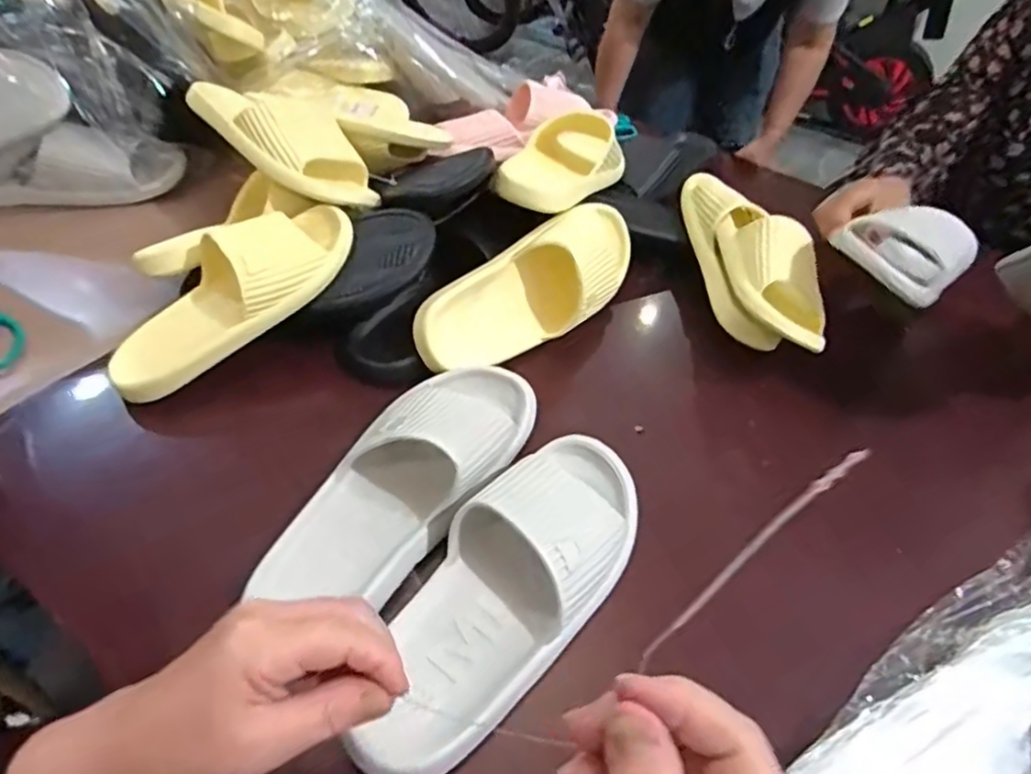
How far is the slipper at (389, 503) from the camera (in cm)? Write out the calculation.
Edge pixels: (500, 368), (294, 600)
Real size across the line of sight ≈ 24.5 cm
Size in the image = √((500 − 294)² + (600 − 368)²) = 310 px
Focal length ≈ 650 px
Distance = focal length × real size / size in the image = 650 × 24.5 / 310 = 51.4 cm
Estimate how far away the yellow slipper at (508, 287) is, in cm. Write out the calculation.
Edge pixels: (423, 362), (628, 231)
Real size across the line of sight ≈ 24.1 cm
Size in the image = √((628 − 423)² + (362 − 231)²) = 243 px
Distance = focal length × real size / size in the image = 650 × 24.1 / 243 = 64.5 cm
